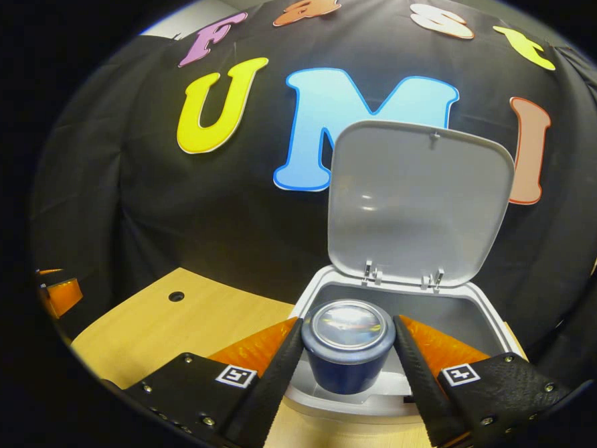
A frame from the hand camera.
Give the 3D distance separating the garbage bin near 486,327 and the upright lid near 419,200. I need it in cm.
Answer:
16.3
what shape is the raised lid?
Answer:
It's roughly square with rounded corners.
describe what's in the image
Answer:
A gripper with orange-lined fingers holds a dark blue cup-like object over an open light grey container on a wooden table, with colorful letters on a black cloth behind.
